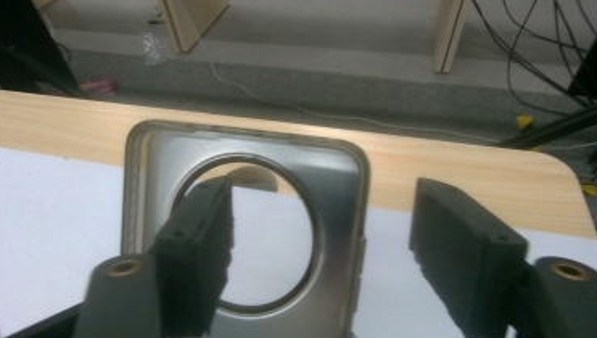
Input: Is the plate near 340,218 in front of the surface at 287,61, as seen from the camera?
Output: yes
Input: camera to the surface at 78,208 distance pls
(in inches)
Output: approximately 9.9 inches
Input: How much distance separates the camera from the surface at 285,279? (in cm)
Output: approximately 20.5 centimetres
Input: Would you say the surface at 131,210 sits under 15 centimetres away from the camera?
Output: yes
